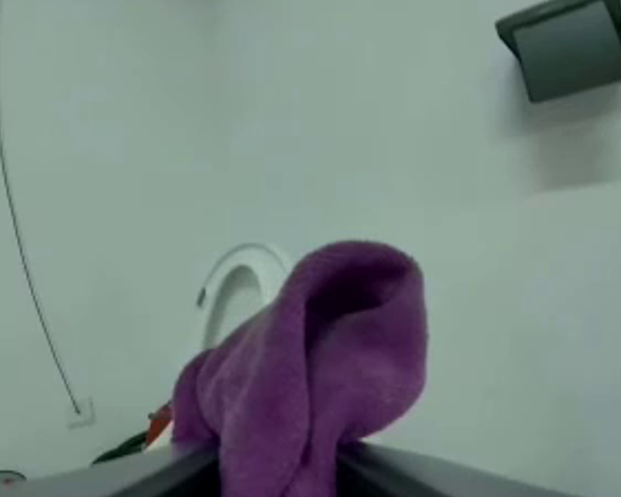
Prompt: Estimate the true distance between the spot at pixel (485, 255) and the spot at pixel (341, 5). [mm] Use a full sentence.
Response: distance from the spot at pixel (485, 255) to the spot at pixel (341, 5) is roughly 683 mm

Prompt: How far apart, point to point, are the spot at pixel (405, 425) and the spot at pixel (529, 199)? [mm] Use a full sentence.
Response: The 3D distance between the spot at pixel (405, 425) and the spot at pixel (529, 199) comes to 513 mm.

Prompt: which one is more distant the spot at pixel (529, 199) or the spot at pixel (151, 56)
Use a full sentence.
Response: Given the spot at pixel (529, 199) and the spot at pixel (151, 56), the farther one from the lens is the spot at pixel (151, 56).

